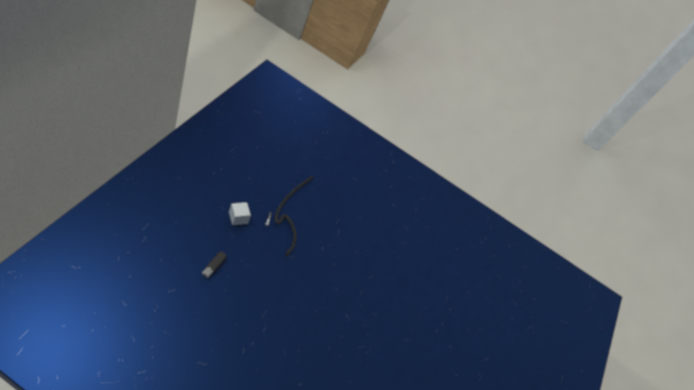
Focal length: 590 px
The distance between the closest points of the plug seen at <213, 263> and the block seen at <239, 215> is 6.6 cm.
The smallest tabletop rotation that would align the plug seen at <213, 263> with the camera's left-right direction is 62 degrees.
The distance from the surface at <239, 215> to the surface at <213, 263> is 10.2 cm.
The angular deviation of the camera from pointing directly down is 43 degrees.
